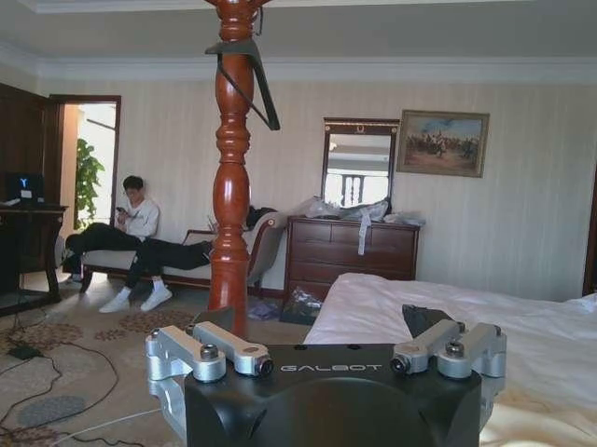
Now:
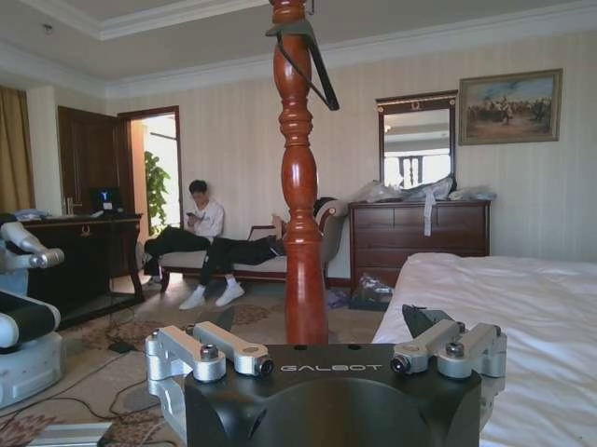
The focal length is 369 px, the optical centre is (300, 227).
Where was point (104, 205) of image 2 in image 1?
[23, 193]
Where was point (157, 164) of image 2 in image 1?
[91, 154]
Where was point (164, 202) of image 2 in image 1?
[95, 195]
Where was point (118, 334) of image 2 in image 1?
[23, 338]
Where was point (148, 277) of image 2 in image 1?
[67, 275]
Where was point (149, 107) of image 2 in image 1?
[88, 93]
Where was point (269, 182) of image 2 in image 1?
[210, 187]
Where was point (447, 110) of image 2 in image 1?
[389, 137]
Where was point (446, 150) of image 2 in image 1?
[386, 173]
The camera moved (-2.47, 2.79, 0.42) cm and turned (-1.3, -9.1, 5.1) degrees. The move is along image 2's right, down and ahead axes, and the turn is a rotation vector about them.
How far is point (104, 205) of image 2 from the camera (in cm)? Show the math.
Match in image 1: (23, 193)
Lens distortion: small
With the camera's turn undone = (23, 193) rotated by (1.3, 9.1, -5.1) degrees = (103, 208)
Parallax in y = 208 - 205 = 3 px, too small to triangulate
Estimated depth ≈ 312.1 cm
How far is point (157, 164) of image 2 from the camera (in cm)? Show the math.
Match in image 1: (91, 154)
Lens distortion: small
With the camera's turn undone = (91, 154) rotated by (1.3, 9.1, -5.1) degrees = (156, 166)
Parallax in y = 166 - 164 = 2 px, too small to triangulate
Estimated depth ≈ 500.5 cm
